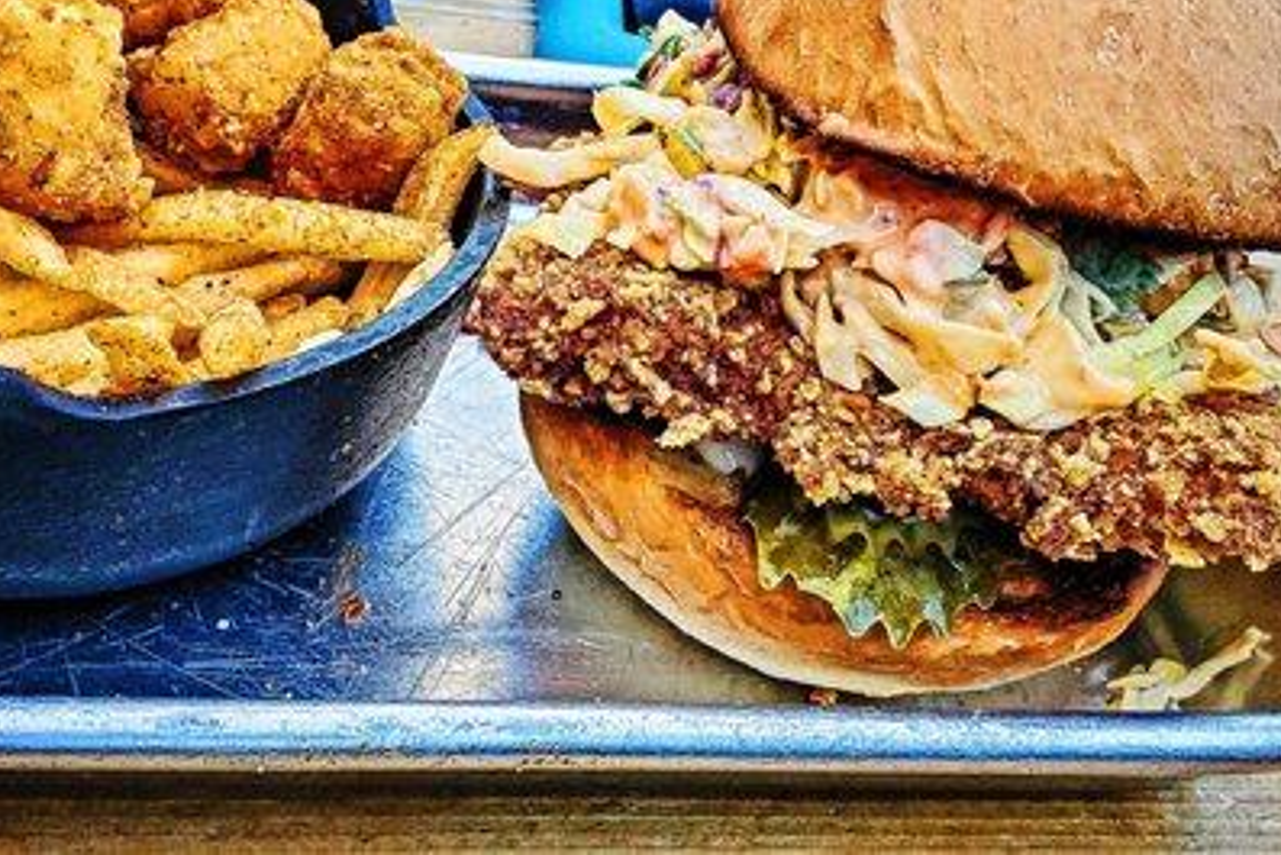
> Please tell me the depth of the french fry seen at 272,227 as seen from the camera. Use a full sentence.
Along the camera's viewing axis, the french fry seen at 272,227 is 0.360m out.
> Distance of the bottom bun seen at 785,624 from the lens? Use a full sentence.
Relative to the camera, the bottom bun seen at 785,624 sits at a depth of 0.379m.
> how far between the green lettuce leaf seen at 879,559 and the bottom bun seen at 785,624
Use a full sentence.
In the real scene, the green lettuce leaf seen at 879,559 and the bottom bun seen at 785,624 are separated by 0.021m, point to point.
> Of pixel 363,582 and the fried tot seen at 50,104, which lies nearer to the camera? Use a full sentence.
In the comparison between pixel 363,582 and the fried tot seen at 50,104, the closer to the camera is the fried tot seen at 50,104.
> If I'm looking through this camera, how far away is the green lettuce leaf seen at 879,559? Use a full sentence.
The green lettuce leaf seen at 879,559 sits 0.374m from the camera.
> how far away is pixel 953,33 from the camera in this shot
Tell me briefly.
From the lens, pixel 953,33 is about 0.370m away.
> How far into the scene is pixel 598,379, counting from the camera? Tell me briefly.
Pixel 598,379 is at a depth of 0.365m.
